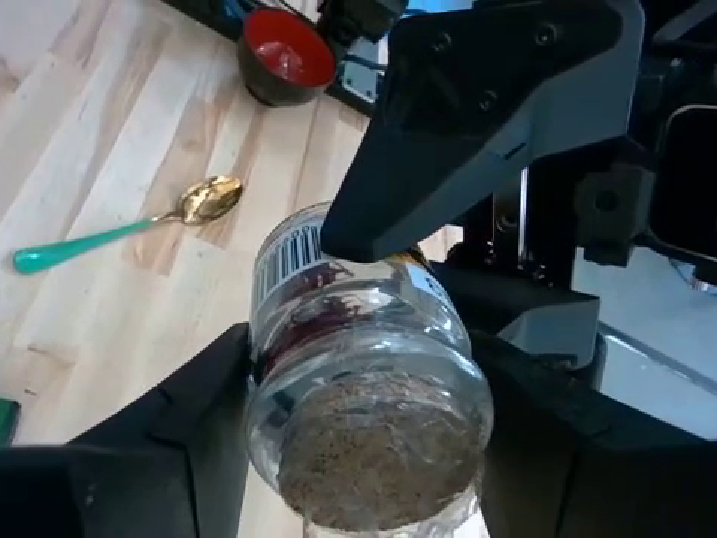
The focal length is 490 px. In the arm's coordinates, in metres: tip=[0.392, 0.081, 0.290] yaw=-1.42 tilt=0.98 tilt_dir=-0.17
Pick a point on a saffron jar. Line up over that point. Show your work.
Saffron jar: pixel (359, 372)
Spot straight below the gripper: (360, 349)
Gap right in the picture ≈ -0.019 m
Gap up in the picture ≈ -0.017 m
Picture right, in the arm's axes = (cos(yaw), sin(yaw)) = (cos(-1.42), sin(-1.42)) = (0.150, -0.989)
Picture up, in the arm's axes = (-sin(yaw), cos(yaw)) = (0.989, 0.150)
Move = gap right · picture right + gap up · picture up = -0.019 · (0.150, -0.989) + (-0.017) · (0.989, 0.150) = (-0.020, 0.016) m
New position = tip + move = (0.392, 0.081) + (-0.020, 0.016) = (0.372, 0.097) m
Distance to move = √((-0.020)² + 0.016²) = 0.026 m
Lined up before the move (within 0.02 m)? 0.026 ≥ 0.02, so no
